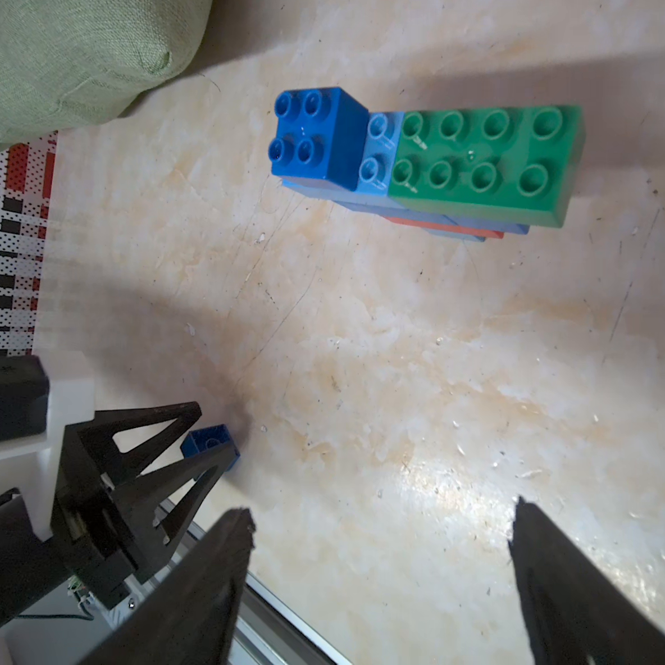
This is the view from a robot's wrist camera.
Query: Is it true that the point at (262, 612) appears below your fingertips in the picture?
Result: yes
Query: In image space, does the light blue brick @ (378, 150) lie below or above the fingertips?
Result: above
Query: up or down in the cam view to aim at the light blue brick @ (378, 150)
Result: up
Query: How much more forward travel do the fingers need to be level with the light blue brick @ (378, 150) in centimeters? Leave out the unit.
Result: 10.3
